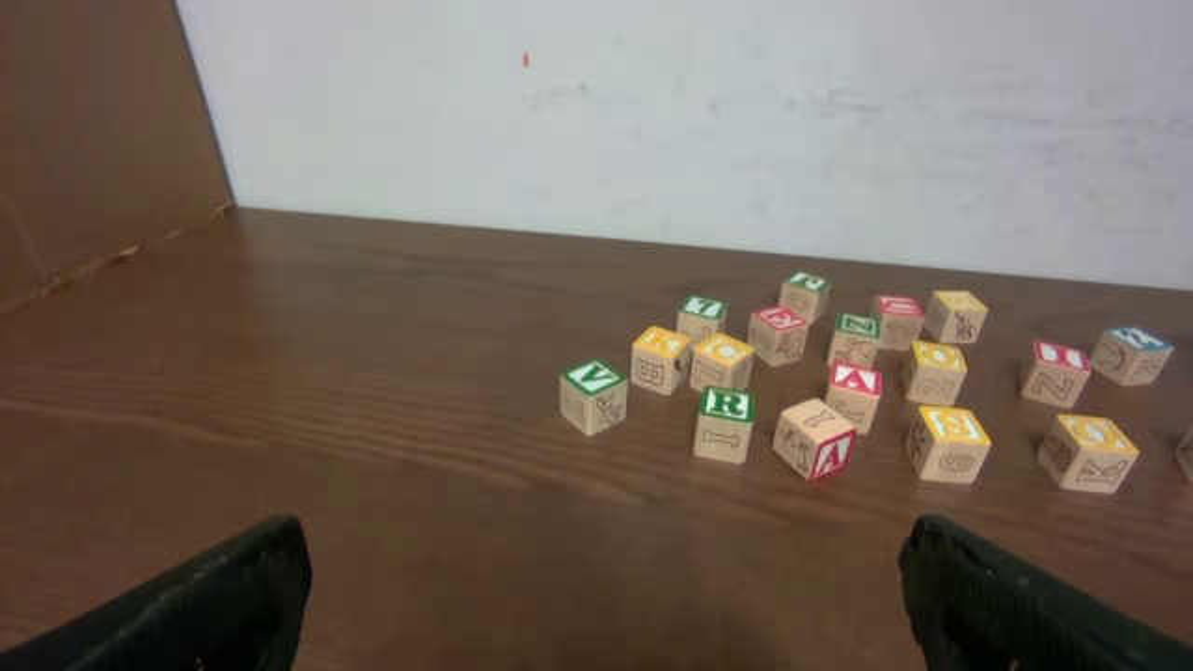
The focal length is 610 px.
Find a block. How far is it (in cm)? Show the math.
Location: (1087, 453)
Endpoints: (1065, 487), (1108, 420)
Span in pixels = √((1108 − 1065)² + (487 − 420)²) = 80 px
True span ≈ 4.5 cm
Distance = focal length × true span / span in pixels = 610 × 4.5 / 80 = 34.3 cm
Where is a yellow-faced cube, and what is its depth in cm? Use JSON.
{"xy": [934, 369], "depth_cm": 38.3}
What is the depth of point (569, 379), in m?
0.36
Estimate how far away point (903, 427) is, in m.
0.38
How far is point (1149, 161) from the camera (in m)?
0.51
